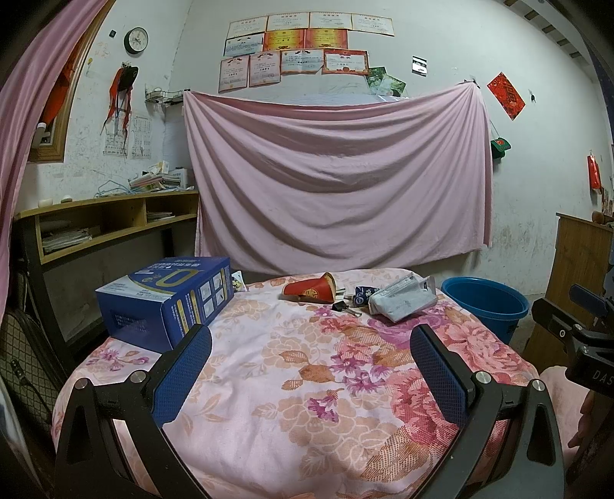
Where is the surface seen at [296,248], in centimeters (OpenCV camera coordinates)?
(-6.6, -5.8, 127.6)

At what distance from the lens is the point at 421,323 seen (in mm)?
305

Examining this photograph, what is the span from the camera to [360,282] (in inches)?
19.88

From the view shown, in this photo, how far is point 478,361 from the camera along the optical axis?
0.20m

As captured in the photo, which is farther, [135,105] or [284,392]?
[135,105]

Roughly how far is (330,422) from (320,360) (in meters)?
0.09

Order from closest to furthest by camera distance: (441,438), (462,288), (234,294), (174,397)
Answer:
(174,397), (441,438), (234,294), (462,288)

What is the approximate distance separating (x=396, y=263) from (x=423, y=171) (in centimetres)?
56.2

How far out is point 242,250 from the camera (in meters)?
1.27

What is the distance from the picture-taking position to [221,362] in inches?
8.98

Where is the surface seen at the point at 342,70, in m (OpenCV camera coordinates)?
(0.207, -1.142, 1.078)

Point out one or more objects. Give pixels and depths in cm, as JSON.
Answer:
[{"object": "round blue plastic bucket", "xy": [486, 303], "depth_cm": 57.1}, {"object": "pink hanging sheet", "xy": [338, 180], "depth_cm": 121.5}, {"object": "red paper cup", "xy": [313, 292], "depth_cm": 37.5}, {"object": "blue rectangular cardboard box", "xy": [165, 299], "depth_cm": 21.5}, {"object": "small black binder clip", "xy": [344, 307], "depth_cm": 36.0}, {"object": "pink floral-print quilted cover", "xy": [288, 384], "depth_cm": 20.1}]

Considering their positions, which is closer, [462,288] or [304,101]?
[462,288]

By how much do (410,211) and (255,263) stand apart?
91.9 cm

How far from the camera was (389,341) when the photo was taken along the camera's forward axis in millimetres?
255

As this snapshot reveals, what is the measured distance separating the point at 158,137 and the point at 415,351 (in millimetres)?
1725

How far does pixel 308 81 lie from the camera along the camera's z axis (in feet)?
3.65

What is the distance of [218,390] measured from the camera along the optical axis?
18.4 cm
